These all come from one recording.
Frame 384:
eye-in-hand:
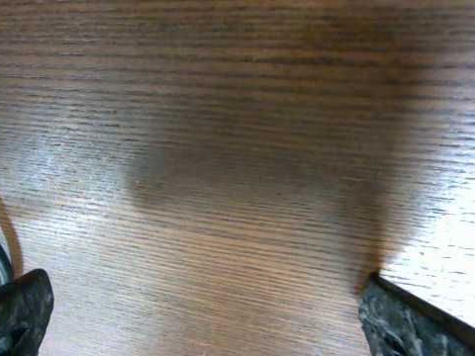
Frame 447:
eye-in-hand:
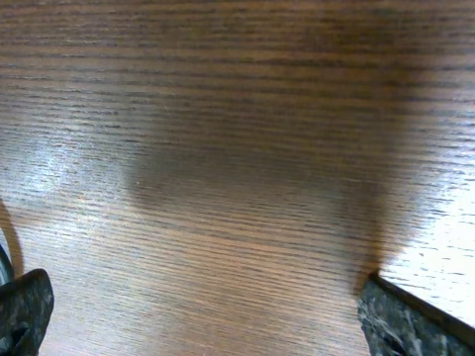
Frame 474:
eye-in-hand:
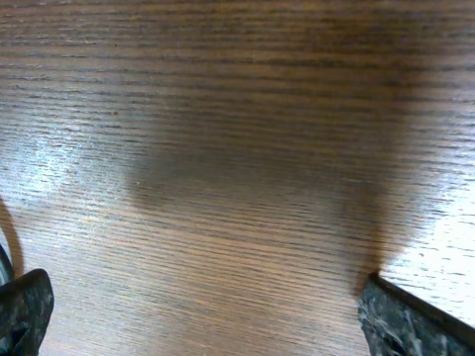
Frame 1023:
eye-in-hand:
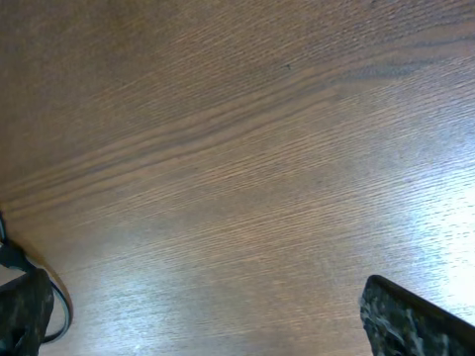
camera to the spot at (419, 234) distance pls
253 mm from the camera.
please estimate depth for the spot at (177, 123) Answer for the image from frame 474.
Somewhere near 83 mm.
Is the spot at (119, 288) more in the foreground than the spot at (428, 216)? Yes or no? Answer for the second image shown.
No.
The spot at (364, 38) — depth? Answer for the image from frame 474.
I'd say 66 mm.
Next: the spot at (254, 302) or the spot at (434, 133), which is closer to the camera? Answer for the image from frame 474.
The spot at (434, 133).
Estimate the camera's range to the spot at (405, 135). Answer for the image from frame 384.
75 mm from the camera.
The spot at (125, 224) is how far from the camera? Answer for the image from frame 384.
Looks like 106 mm.
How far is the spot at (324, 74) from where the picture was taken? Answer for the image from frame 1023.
Depth: 225 mm.
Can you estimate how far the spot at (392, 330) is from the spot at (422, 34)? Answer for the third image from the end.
Best guess: 69 mm.
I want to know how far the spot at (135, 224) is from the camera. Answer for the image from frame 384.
It's 105 mm away.
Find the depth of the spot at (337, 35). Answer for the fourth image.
Close to 216 mm.
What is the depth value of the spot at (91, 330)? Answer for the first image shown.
Estimated at 148 mm.
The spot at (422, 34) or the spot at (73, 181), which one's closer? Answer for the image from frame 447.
The nearer one is the spot at (422, 34).
